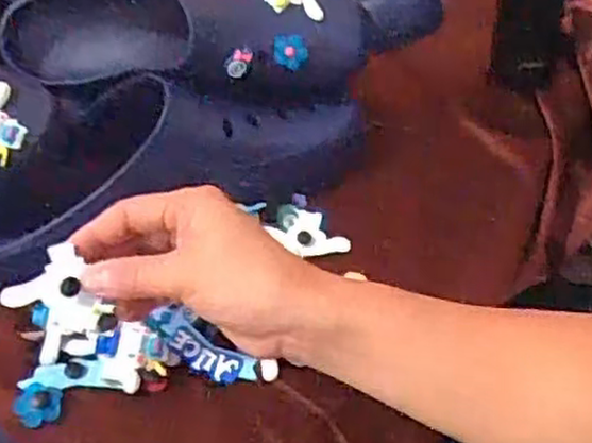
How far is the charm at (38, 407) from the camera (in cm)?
44.4
